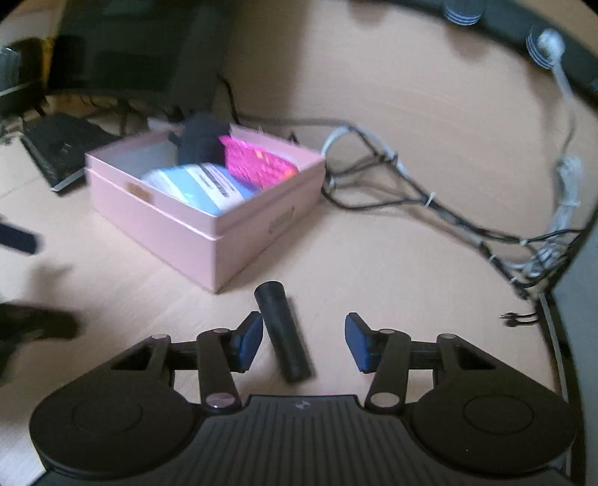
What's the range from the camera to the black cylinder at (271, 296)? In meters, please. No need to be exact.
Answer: About 0.19 m.
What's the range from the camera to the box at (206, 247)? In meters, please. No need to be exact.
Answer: About 0.19 m.
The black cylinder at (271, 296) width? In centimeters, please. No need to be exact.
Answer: Around 2 cm across.
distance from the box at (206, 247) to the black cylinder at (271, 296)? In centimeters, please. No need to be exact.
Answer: I get 6 cm.
